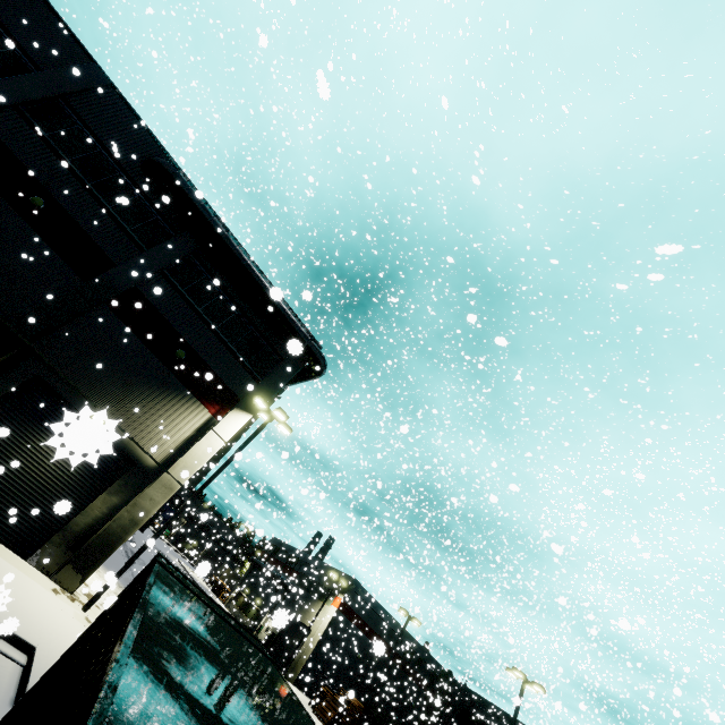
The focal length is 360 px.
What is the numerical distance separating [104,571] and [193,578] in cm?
3861

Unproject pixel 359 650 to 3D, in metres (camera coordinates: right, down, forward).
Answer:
(-0.32, 32.28, 40.59)

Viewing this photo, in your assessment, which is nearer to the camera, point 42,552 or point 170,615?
point 170,615

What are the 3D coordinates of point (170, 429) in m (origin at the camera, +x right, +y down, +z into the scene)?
(-8.57, 3.01, 16.17)

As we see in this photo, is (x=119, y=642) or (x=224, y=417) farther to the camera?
(x=224, y=417)

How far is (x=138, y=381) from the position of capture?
15.8 meters

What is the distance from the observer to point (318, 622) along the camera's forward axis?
39812 millimetres

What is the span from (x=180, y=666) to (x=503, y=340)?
4123mm

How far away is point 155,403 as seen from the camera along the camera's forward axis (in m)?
16.0

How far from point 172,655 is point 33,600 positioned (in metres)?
13.6

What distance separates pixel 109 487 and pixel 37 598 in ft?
13.6

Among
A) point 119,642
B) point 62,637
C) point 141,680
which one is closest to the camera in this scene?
point 141,680

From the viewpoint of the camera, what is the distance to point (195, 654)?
223 cm

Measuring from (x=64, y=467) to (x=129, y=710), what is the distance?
56.3 ft

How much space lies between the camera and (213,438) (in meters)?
17.0

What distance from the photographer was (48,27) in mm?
15922

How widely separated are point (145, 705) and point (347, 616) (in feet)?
156

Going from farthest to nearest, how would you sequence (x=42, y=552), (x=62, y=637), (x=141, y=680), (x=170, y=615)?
(x=42, y=552) → (x=62, y=637) → (x=170, y=615) → (x=141, y=680)

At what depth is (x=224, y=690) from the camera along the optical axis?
6.73ft

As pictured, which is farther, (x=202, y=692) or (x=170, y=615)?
(x=170, y=615)

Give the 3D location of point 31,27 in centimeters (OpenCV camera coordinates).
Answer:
(-1420, -1435, 1554)

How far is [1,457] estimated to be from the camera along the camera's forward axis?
1311 centimetres

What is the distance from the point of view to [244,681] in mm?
2578
